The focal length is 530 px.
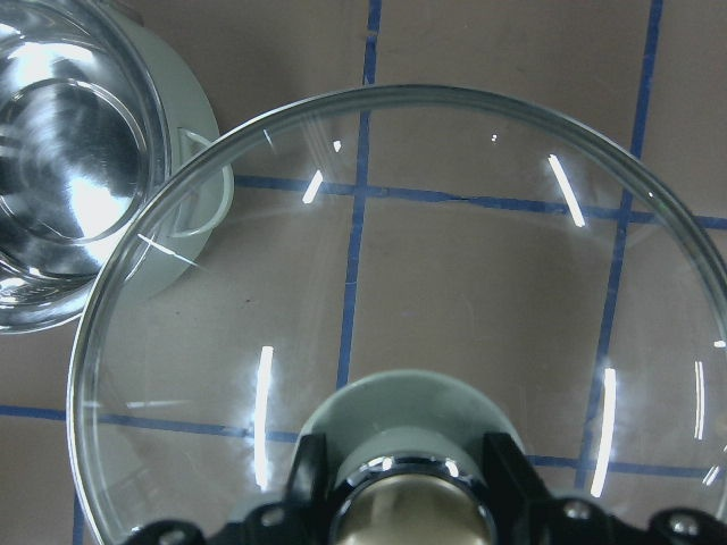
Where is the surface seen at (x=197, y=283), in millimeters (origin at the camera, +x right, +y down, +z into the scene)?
(-159, 13, 482)

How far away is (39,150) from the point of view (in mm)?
429

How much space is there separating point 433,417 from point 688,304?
1.383 ft

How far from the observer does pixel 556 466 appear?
0.501 metres

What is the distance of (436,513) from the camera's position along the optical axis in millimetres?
121

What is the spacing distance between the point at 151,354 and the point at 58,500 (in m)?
0.182

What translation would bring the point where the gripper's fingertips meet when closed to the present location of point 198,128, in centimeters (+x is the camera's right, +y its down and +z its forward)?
(-13.6, -16.2, 22.3)

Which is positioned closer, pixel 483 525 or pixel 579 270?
pixel 483 525

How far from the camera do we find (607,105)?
1.489ft

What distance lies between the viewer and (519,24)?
445 millimetres

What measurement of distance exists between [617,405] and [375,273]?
259 mm

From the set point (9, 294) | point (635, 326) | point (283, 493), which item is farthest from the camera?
point (635, 326)

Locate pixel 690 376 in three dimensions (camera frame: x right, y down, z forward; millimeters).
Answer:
(295, 99, 483)

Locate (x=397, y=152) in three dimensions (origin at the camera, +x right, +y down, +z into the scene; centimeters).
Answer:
(2.4, -10.3, 46.4)

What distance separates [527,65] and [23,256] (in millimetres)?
450

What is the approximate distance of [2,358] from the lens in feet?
1.624

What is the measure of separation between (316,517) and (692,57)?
49.3 cm

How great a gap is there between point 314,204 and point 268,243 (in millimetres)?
54

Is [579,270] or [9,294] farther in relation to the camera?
[579,270]

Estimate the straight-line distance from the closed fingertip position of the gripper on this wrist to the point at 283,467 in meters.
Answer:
0.366

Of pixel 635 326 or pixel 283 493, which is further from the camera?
pixel 635 326

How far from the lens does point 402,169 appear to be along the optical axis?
0.466 m

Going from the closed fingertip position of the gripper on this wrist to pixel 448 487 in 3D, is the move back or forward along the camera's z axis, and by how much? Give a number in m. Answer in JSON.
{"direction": "back", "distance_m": 0.034}

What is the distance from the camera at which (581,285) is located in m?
0.477

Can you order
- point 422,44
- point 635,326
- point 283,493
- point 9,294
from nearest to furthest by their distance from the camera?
point 283,493 < point 9,294 < point 422,44 < point 635,326

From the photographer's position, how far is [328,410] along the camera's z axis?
0.512ft

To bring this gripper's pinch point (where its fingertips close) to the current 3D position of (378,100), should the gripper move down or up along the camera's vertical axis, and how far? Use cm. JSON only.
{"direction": "up", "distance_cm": 12.3}
